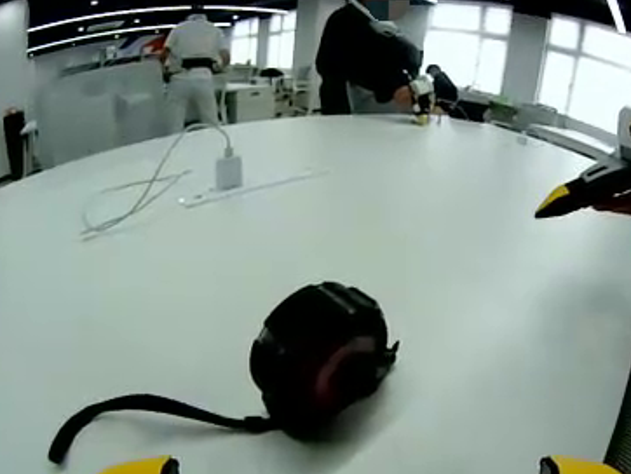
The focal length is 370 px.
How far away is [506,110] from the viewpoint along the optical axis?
157.35 inches

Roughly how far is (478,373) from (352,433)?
4.63 inches

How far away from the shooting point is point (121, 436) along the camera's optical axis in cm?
19.7

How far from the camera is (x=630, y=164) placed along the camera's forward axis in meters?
0.272

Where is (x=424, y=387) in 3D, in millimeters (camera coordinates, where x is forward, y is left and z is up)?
(248, -79, -111)

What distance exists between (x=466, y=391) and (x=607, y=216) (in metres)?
0.700

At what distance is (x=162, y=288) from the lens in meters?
0.354

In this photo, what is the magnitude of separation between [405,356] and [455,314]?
8.4cm

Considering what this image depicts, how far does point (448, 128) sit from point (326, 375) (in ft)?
4.814

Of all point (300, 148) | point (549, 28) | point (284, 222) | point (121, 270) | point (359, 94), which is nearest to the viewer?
point (121, 270)

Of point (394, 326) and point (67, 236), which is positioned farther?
point (67, 236)

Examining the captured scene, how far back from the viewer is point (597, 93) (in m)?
3.735

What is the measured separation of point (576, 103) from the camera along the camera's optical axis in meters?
4.010

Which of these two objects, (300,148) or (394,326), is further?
(300,148)

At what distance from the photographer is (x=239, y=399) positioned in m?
0.236

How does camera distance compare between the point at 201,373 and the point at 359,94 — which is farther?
the point at 359,94

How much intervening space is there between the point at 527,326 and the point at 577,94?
5.422m

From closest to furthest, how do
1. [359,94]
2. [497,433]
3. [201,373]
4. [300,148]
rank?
[497,433] → [201,373] → [300,148] → [359,94]

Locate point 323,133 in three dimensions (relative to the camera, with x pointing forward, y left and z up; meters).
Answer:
(1.082, -0.017, 0.312)

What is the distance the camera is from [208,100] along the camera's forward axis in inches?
98.06

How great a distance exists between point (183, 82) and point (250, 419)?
8.521 feet

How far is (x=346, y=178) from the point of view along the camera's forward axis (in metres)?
0.684

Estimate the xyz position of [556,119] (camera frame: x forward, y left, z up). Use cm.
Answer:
(386.2, -299.4, 165.7)
